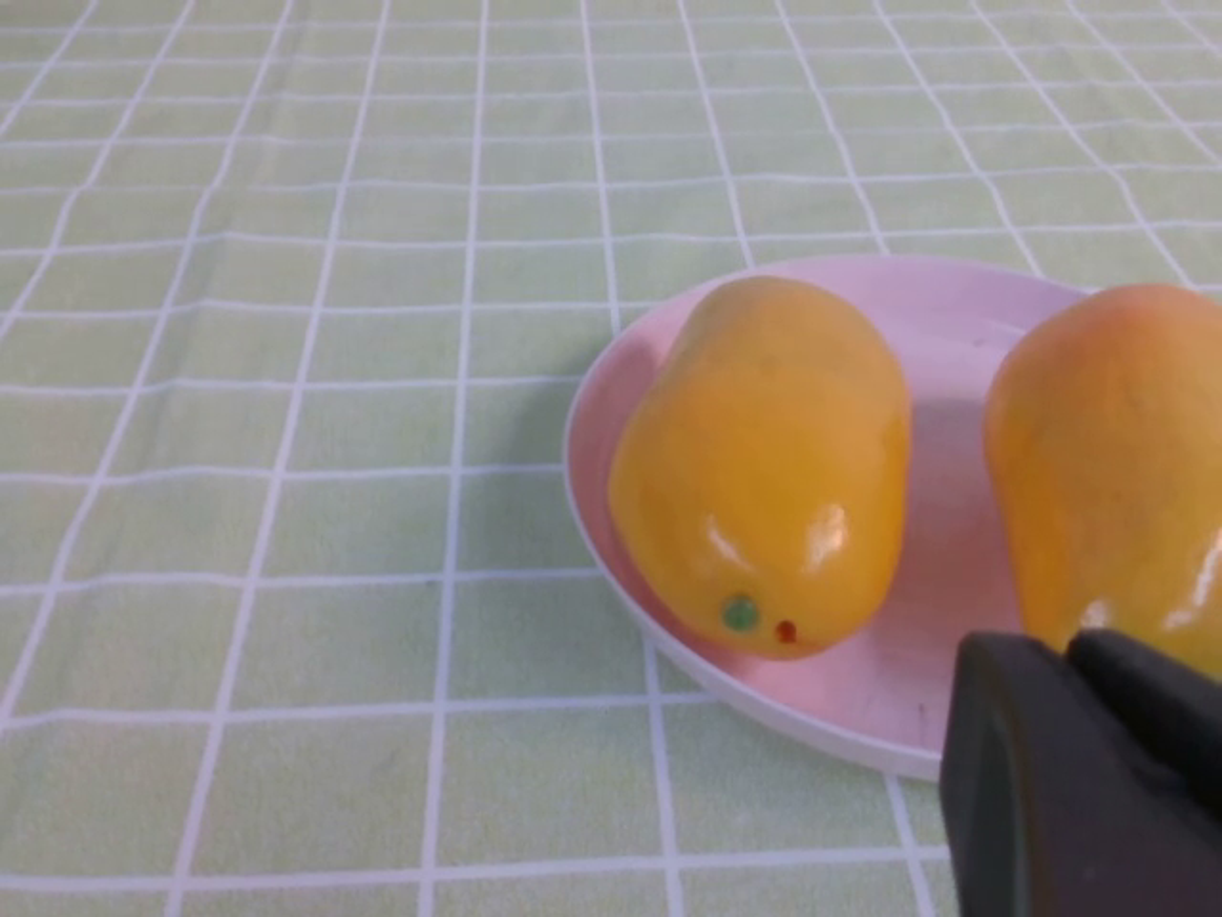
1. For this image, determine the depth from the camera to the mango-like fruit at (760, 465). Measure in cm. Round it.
approx. 23 centimetres
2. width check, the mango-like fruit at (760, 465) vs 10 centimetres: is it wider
nope
